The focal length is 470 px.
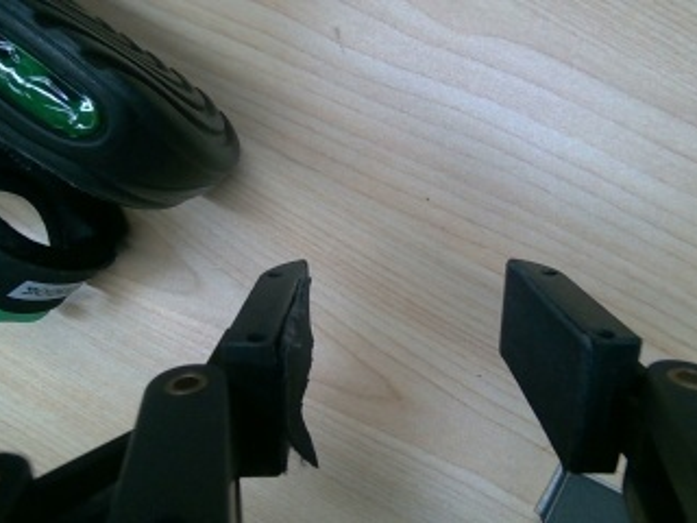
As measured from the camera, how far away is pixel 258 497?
165mm

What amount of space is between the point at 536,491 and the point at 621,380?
0.11m

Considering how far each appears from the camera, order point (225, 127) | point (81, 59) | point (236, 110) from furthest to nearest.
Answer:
point (236, 110)
point (225, 127)
point (81, 59)

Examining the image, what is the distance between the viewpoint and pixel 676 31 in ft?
0.51

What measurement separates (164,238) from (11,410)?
84 mm

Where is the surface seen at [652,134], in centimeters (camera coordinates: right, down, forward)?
(10.3, -4.3, 15.6)

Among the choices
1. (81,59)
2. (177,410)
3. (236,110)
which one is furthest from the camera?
(236,110)

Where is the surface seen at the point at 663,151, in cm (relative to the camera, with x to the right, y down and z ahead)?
(10.7, -3.7, 15.5)

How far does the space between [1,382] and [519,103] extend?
209 millimetres

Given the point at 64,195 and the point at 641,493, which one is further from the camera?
the point at 64,195

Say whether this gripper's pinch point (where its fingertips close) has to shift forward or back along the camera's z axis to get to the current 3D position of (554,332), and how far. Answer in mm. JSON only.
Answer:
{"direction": "back", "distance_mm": 32}

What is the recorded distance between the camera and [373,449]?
16.2 cm

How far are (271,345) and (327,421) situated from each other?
0.10m

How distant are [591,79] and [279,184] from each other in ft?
0.37

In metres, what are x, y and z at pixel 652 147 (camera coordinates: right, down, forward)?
(0.103, -0.039, 0.155)

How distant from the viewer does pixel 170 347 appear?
0.17 m

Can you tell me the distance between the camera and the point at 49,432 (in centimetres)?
17.2

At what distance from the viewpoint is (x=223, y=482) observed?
5.2 cm

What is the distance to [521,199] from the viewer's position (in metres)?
0.16

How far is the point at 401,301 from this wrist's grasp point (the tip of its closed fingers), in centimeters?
5.0

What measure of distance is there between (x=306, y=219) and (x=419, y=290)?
1.82 inches

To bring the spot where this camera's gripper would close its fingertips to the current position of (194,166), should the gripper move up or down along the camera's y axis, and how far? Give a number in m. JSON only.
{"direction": "up", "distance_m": 0.033}

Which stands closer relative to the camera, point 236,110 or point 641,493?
point 641,493

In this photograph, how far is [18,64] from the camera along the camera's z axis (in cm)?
10.1

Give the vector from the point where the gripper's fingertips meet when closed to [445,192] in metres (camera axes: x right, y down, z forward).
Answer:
(0.020, -0.032, 0.049)

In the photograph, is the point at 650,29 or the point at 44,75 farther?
the point at 650,29

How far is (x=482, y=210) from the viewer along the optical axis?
16.0 centimetres
